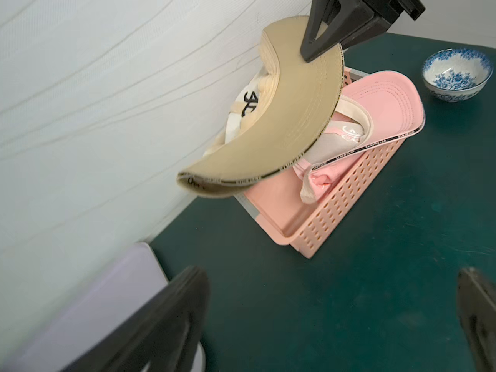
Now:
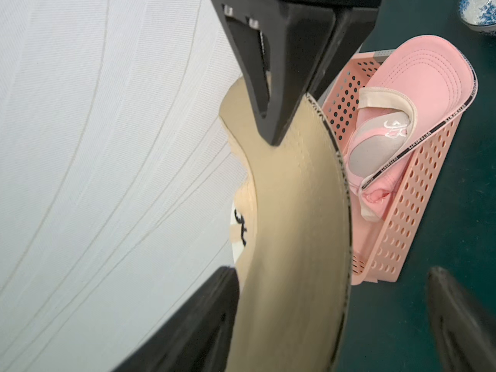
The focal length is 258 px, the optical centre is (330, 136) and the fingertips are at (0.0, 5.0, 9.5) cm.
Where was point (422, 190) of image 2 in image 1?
[355, 189]
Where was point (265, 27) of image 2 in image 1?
[343, 1]
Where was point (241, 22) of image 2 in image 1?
out of view
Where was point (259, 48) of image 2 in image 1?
[325, 6]
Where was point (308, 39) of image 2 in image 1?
[358, 18]
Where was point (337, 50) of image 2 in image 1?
[365, 31]
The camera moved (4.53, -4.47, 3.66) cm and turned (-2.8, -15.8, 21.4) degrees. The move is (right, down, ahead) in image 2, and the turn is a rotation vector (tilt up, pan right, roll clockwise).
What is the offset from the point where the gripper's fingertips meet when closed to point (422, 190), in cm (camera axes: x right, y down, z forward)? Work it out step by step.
Match in image 1: (355, 189)
Lens distortion: small
With the camera's turn undone = (355, 189) rotated by (2.8, 15.8, -21.4) degrees = (446, 152)
Disparity in y = 152 - 190 = -38 px
Pixels from centre = 152 - 136 = 16 px
Depth = (focal length * move down - pixels from centre * move ahead) / disparity = (258 * (-4.47) - 16 * 3.66) / (-38) = (-1153.26 - 58.56) / (-38) = -1211.82 / (-38) = 31.9 cm
Right of the camera: about 11.2 cm
Down from the camera: about 6.2 cm
From the fingertips = (right, down, depth) - fingertips = (11.2, 6.2, 31.9) - (0.0, 5.0, 9.5) = (11.2, 1.2, 22.4) cm
Between the fingers? no
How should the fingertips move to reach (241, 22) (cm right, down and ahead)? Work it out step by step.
Match in image 1: out of view, so can't triangulate
Estimated depth: about 11.1 cm
Right of the camera: about -3.8 cm
Down from the camera: about -4.6 cm
From the fingertips = (right, down, depth) - fingertips = (-3.8, -4.6, 11.1) - (0.0, 5.0, 9.5) = (-3.8, -9.6, 1.6) cm
Between the fingers? no
